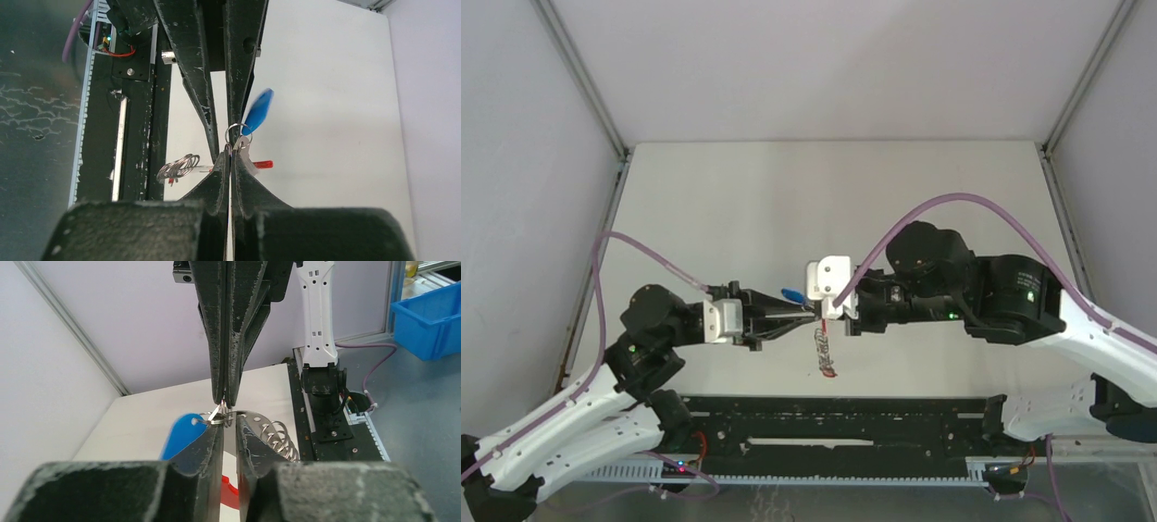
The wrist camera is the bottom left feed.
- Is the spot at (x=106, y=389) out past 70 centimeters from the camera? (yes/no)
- Yes
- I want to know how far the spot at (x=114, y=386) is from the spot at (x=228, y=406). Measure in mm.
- 980 millimeters
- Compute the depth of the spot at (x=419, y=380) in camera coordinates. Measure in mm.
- 551 millimeters
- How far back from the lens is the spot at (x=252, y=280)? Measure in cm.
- 11.0 centimeters
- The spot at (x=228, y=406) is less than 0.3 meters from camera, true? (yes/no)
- Yes
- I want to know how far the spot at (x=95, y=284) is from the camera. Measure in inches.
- 29.1 inches
